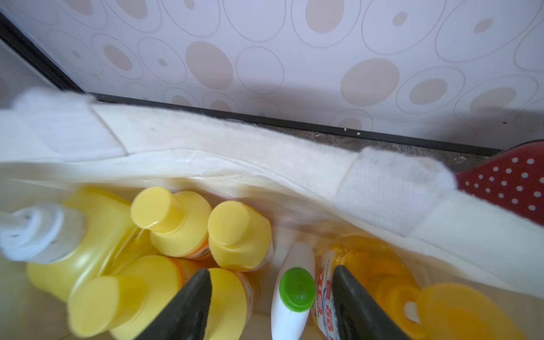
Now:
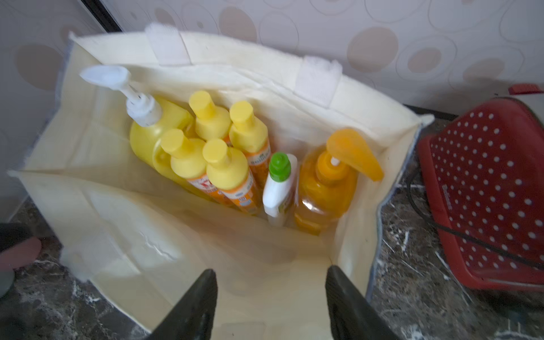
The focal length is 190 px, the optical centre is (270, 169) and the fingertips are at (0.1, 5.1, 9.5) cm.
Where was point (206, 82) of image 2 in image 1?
[162, 172]
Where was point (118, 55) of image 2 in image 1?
out of view
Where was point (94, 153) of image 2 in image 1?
out of view
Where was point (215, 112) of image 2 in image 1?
[182, 215]
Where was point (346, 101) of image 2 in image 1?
[453, 231]
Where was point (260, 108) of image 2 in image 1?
[257, 197]
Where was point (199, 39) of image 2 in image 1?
[136, 117]
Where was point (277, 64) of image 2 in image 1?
[300, 159]
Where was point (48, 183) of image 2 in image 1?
out of view
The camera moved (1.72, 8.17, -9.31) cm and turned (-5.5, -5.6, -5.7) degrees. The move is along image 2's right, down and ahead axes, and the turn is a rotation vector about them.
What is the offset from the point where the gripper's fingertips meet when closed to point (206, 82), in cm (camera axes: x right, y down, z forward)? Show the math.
Same point in image 1: (162, 172)
Lens distortion: small, but non-square pixels can throw off triangulation
Depth ≈ 23.4 cm
Right of the camera ≈ -7.9 cm
Down from the camera ≈ -9.9 cm
Offset = (right, down, depth) - fingertips = (-7.9, -9.9, 23.4) - (0.1, 5.1, 9.5) = (-8.0, -15.0, 13.9) cm
Would closing now pinch that exact spot? no
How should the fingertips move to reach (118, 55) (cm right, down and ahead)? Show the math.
Same point in image 1: out of view, so can't triangulate
Depth ≈ 20.9 cm
Right of the camera ≈ -16.8 cm
Down from the camera ≈ -11.7 cm
Offset = (right, down, depth) - fingertips = (-16.8, -11.7, 20.9) - (0.1, 5.1, 9.5) = (-16.9, -16.8, 11.4) cm
Would closing now pinch that exact spot? no
